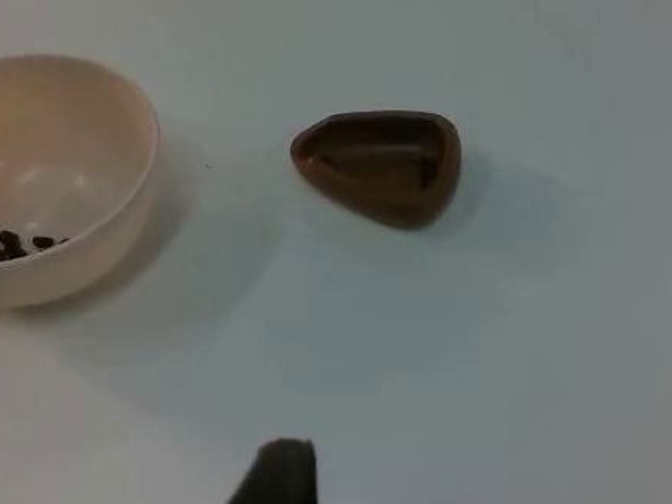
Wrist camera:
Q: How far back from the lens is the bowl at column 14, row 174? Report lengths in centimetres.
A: about 52.3 centimetres
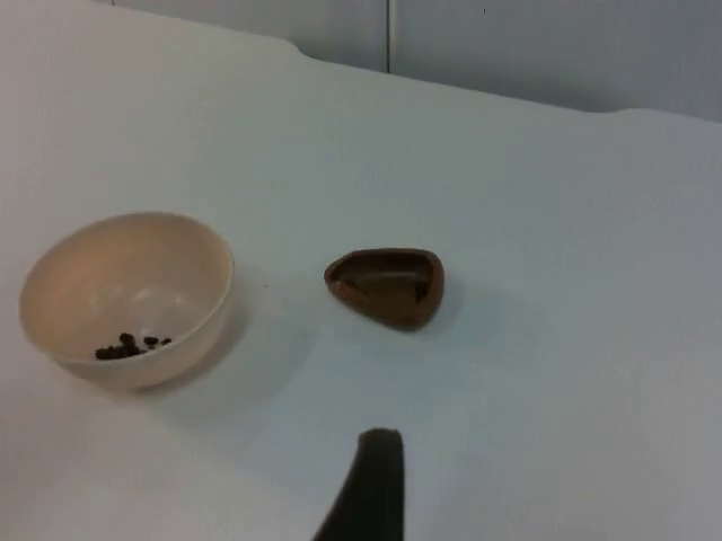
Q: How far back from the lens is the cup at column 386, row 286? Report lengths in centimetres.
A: about 54.2 centimetres
